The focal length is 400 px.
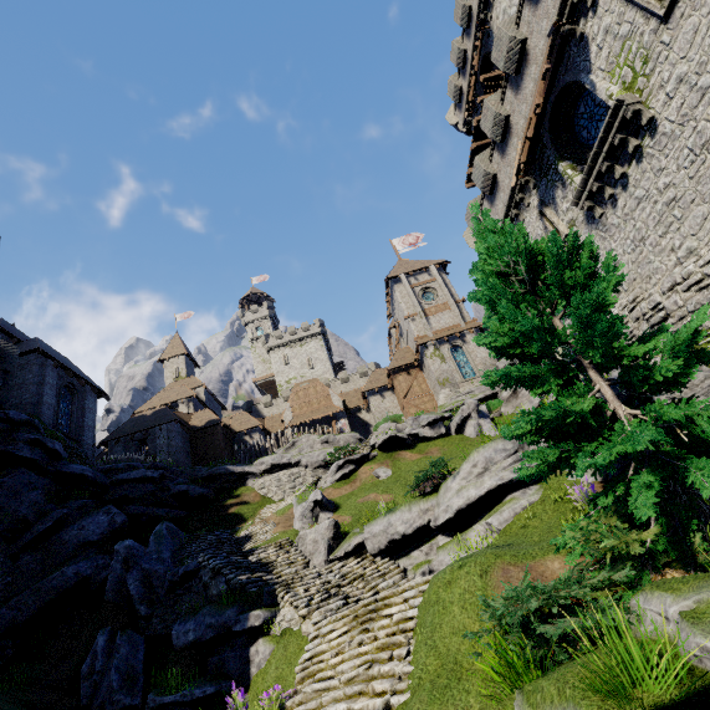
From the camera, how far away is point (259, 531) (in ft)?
67.2

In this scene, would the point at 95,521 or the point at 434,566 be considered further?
the point at 95,521

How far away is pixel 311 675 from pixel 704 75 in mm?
18628

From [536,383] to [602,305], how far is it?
6.00ft

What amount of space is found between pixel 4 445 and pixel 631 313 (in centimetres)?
3057

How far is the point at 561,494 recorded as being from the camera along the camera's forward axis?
9.76 metres

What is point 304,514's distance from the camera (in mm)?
19317

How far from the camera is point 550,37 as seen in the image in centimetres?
1514

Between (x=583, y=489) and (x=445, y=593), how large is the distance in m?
4.09

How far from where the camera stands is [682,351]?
6152 millimetres

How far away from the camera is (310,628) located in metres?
11.3

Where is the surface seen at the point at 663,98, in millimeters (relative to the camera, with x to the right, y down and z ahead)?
(9474, -7834, 12331)

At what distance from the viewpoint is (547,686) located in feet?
13.2

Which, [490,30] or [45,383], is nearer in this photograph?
[45,383]

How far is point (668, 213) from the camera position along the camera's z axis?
1316 cm

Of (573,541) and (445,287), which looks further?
(445,287)

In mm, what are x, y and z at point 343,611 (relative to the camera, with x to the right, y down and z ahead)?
(-320, 7597, 11492)

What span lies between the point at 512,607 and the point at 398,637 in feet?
12.7

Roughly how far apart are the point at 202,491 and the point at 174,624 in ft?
41.8

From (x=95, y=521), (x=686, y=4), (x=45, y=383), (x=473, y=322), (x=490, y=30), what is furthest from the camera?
(x=473, y=322)

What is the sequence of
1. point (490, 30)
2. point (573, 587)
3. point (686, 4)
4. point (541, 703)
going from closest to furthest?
point (541, 703) → point (573, 587) → point (686, 4) → point (490, 30)

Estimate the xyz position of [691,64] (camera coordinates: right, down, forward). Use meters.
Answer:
(9.46, -8.13, 11.29)

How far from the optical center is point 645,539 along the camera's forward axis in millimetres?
5478
